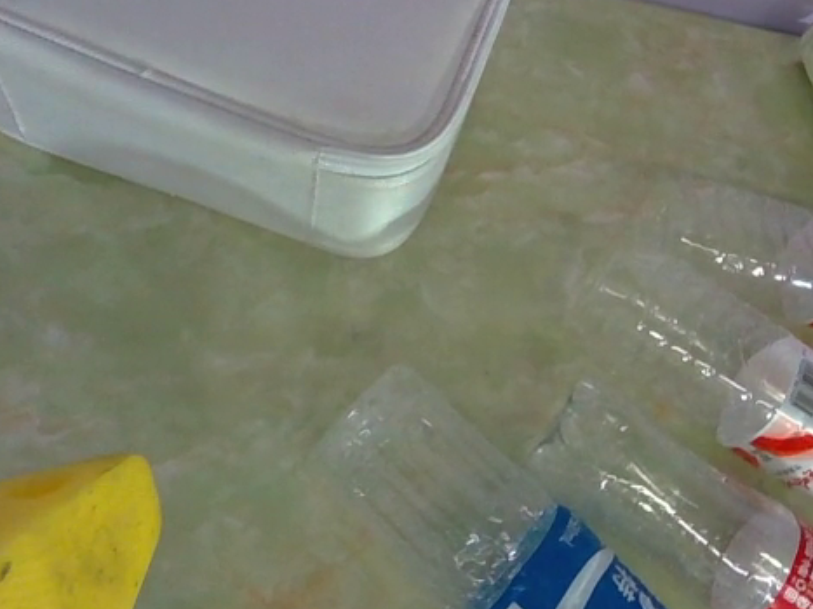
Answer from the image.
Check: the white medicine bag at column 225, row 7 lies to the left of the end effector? yes
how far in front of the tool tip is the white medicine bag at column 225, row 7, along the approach 10.1 in
